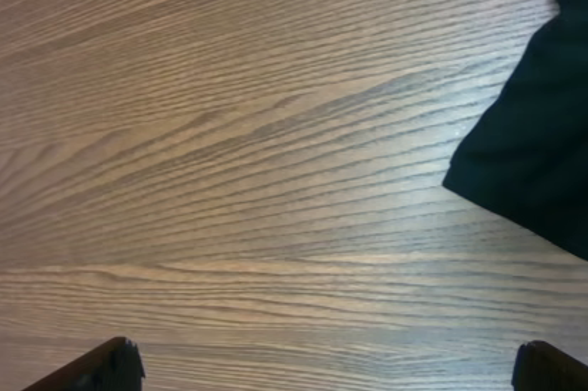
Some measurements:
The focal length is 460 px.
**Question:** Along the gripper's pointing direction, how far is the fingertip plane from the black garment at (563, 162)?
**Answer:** 18 cm

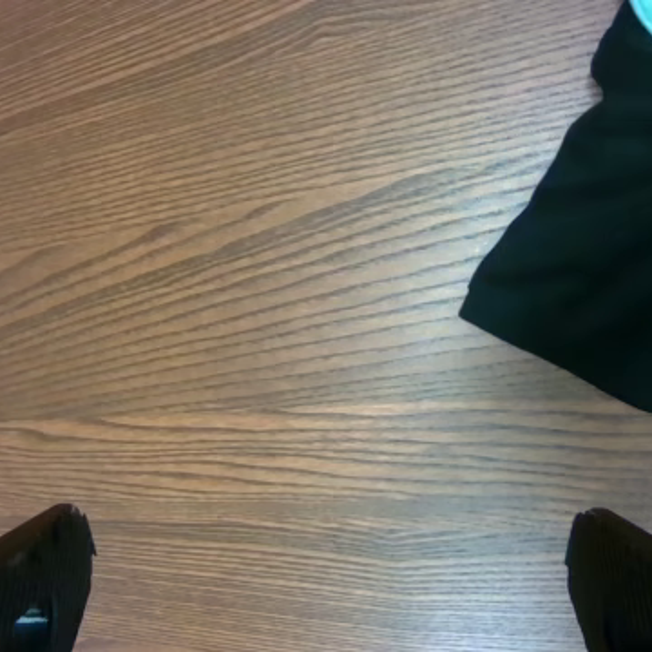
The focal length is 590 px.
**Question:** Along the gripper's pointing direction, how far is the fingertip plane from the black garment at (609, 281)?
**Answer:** 18 cm

